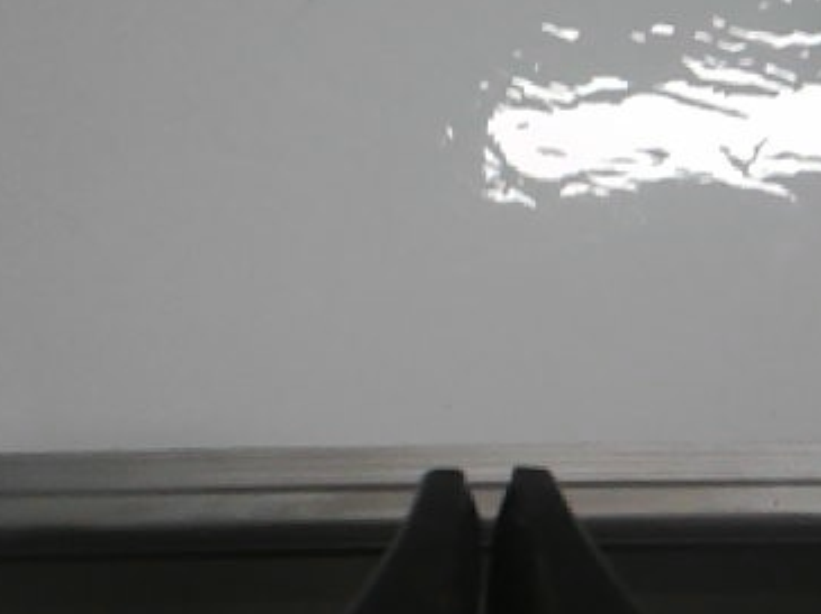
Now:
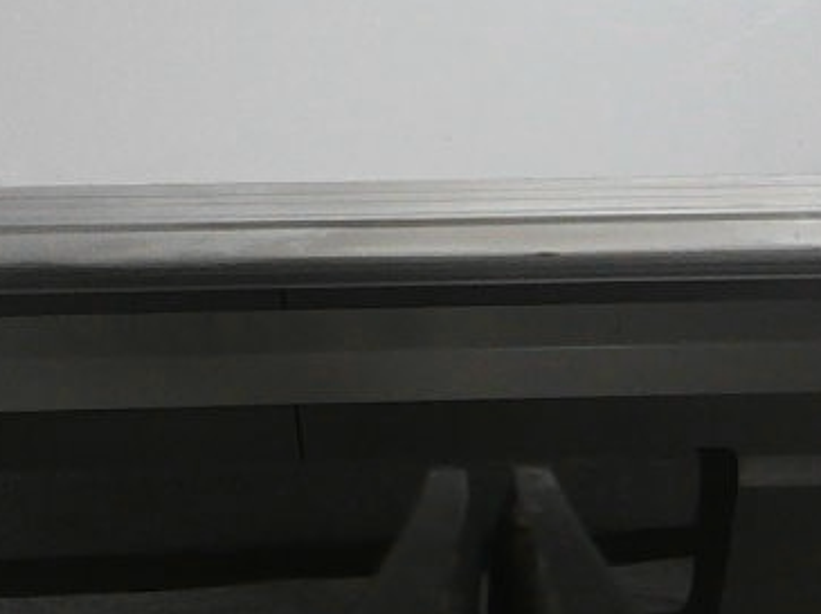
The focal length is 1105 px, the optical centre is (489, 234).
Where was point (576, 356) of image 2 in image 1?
out of view
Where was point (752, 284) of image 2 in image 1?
[735, 549]
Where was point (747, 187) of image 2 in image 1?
[728, 455]
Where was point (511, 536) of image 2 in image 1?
on the gripper
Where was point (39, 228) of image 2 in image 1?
[63, 491]
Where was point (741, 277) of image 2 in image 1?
[725, 542]
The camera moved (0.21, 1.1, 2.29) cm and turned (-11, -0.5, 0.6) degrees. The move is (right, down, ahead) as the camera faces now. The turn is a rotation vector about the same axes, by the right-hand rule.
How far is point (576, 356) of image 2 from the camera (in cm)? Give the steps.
Same point in image 1: out of view, so can't triangulate
Depth ≈ 26.9 cm
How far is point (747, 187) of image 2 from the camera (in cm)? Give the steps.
Same point in image 1: (728, 455)
Lens distortion: small
Without the rotation = (728, 455) rotated by (11, 0.5, -0.6) degrees = (735, 238)
Parallax in y = 238 - 187 = 51 px
Pixels from centre = 238 - 234 = 4 px
Depth = (focal length · move down - pixels from centre · move ahead) / parallax = (1105 · 1.1 - 4 · 2.29) / 51 = (1215.5 - 9.16) / 51 = 1206.34 / 51 = 23.7 cm
